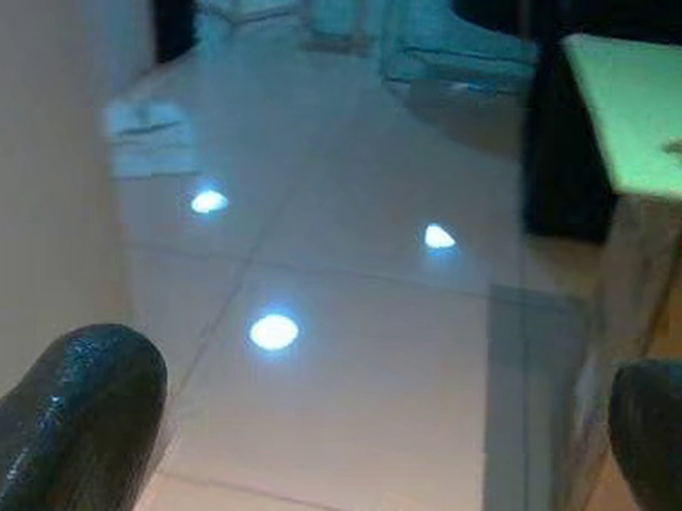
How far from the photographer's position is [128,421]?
85 mm

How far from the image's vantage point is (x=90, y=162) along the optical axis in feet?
2.643

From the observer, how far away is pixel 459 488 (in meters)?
0.994

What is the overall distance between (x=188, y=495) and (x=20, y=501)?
3.175ft

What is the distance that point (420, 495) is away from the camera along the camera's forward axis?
3.221ft

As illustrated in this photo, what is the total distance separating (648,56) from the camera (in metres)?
0.873

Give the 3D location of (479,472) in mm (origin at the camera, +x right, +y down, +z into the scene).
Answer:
(196, 307, 1019)

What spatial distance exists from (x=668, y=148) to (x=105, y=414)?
61.2cm

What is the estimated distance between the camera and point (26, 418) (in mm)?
72

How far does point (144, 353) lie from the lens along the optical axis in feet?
0.321

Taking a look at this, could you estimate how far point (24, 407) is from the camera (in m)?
0.075

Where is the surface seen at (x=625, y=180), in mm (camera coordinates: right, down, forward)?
(211, -55, 553)

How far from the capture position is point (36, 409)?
7.4cm

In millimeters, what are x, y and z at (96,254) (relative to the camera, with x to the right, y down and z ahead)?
(-281, 0, 841)
